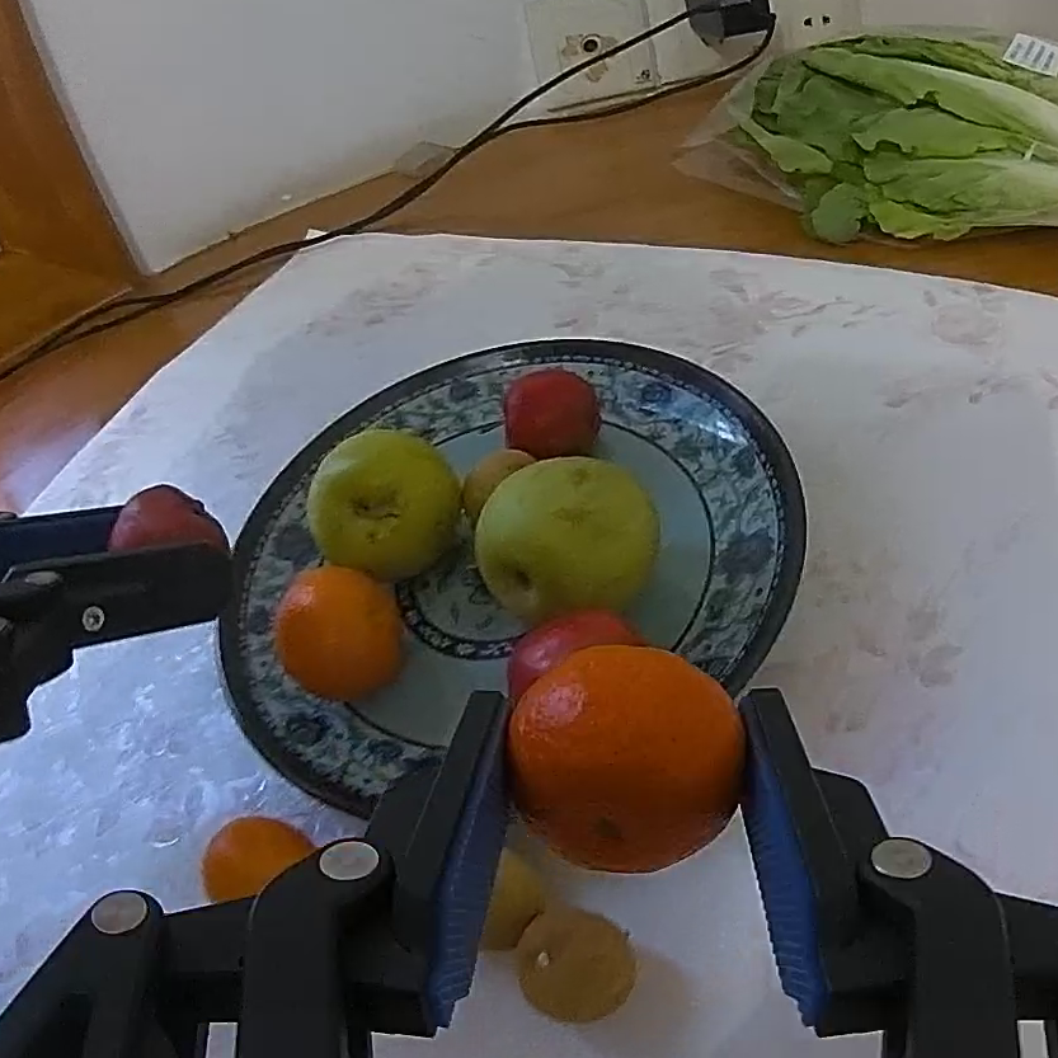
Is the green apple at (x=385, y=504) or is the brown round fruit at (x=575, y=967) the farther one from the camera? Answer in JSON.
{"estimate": "green apple"}

